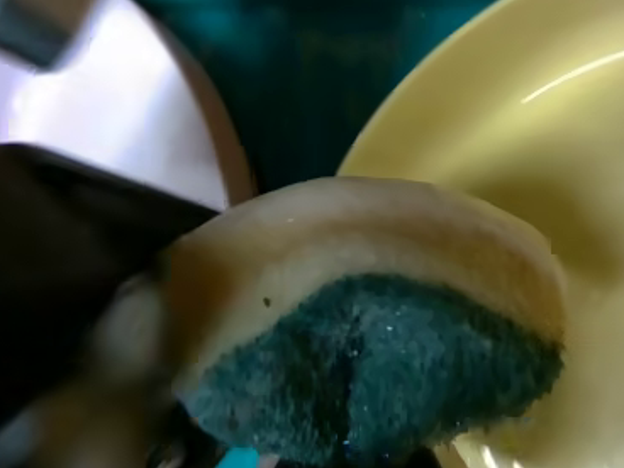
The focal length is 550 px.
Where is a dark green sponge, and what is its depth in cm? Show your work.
Position in the image: (392, 367)
Edges: (335, 280), (404, 455)
Apparent size = √((404 − 335)² + (455 − 280)²) = 188 px
Physical size ≈ 2.5 cm
Distance from the camera = focal length × physical size / apparent size = 550 × 2.5 / 188 = 7.3 cm
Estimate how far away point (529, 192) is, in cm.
12.4
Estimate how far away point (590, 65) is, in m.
0.107
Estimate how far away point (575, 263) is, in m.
0.121
